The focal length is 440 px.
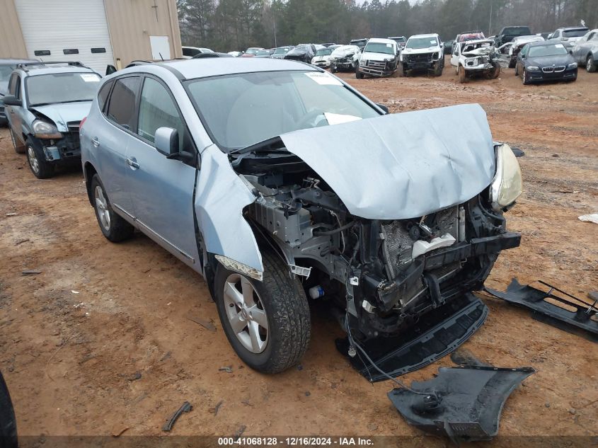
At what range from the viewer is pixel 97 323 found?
362cm

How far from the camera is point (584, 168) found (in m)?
7.27

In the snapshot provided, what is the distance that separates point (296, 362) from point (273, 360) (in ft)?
0.54

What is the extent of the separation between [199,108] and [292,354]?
72.3 inches

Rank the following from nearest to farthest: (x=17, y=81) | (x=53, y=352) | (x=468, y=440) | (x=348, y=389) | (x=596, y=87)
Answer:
(x=468, y=440) → (x=348, y=389) → (x=53, y=352) → (x=17, y=81) → (x=596, y=87)

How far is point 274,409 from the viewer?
2.65 meters

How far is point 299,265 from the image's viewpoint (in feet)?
9.33

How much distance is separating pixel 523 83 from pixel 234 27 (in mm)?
54457

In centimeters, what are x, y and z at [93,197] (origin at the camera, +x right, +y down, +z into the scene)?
(-240, -31, 518)

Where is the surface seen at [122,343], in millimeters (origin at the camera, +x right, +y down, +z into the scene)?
(-1333, 905, 3355)

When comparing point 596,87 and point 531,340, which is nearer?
point 531,340

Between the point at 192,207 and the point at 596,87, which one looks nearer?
the point at 192,207

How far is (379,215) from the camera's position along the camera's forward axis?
93.0 inches

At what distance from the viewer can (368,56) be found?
22.3 meters

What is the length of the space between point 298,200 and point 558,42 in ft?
62.7

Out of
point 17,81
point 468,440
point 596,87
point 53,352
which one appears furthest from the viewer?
point 596,87

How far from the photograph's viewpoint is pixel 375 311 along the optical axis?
2498mm

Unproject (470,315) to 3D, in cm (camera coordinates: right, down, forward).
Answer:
(127, 68, 329)

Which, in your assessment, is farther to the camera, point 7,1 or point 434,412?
point 7,1

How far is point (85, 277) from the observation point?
4414 mm

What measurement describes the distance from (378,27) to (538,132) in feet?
234

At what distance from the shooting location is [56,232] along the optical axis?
5.65 meters

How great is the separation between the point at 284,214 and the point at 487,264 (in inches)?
59.6
